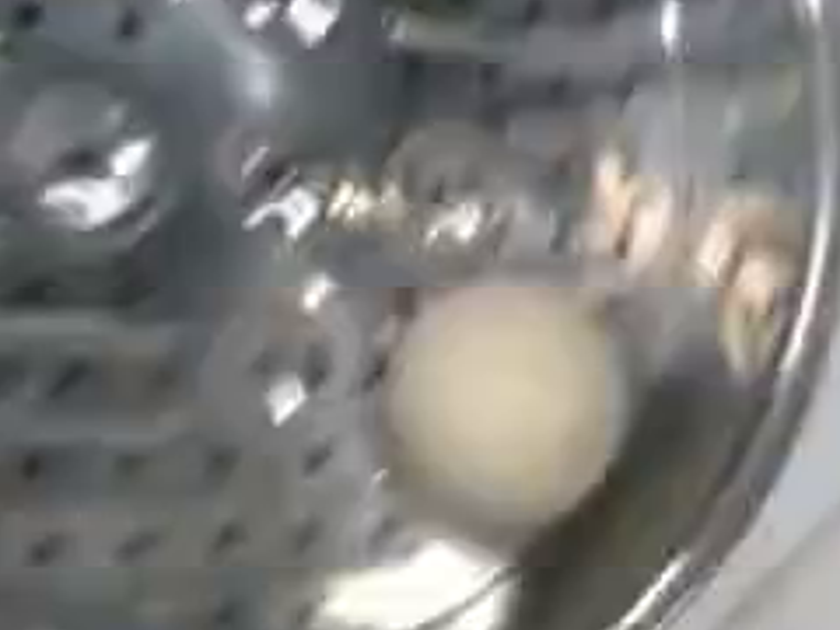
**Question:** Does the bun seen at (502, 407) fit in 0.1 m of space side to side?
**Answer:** yep

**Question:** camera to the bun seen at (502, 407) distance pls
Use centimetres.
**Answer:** About 31.9 cm.

